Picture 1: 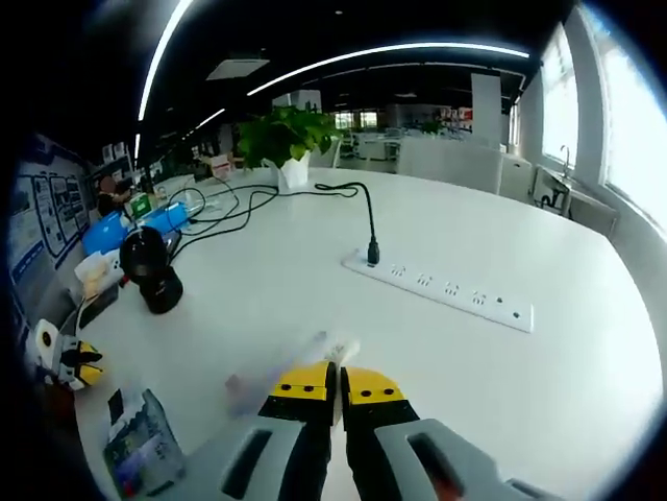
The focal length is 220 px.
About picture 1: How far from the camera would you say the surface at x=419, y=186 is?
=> ~68.7 cm
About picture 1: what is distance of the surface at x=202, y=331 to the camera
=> ~23.8 cm
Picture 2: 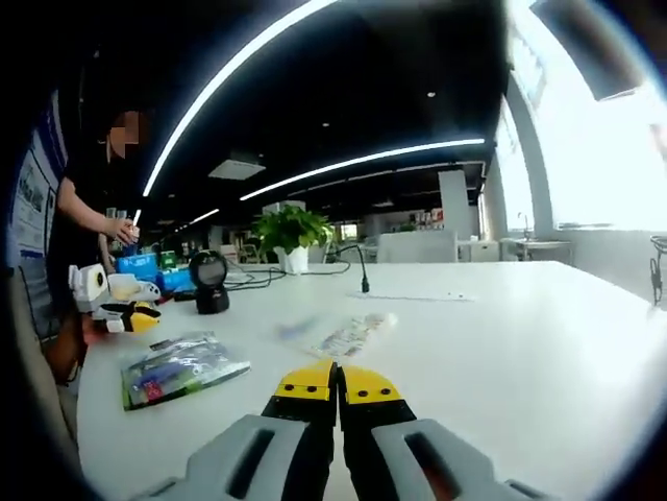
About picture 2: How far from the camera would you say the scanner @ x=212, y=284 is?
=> ~41.2 cm
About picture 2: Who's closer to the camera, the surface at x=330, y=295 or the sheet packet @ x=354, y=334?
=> the sheet packet @ x=354, y=334
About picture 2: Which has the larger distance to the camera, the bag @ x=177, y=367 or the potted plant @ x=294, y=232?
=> the potted plant
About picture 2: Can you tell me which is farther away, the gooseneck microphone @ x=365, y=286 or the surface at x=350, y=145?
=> the surface at x=350, y=145
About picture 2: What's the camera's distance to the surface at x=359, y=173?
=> ~469.3 cm
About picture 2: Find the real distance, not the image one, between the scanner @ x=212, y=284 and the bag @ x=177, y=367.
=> ~28.0 cm
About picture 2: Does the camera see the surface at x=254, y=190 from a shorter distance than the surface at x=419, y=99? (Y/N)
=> N
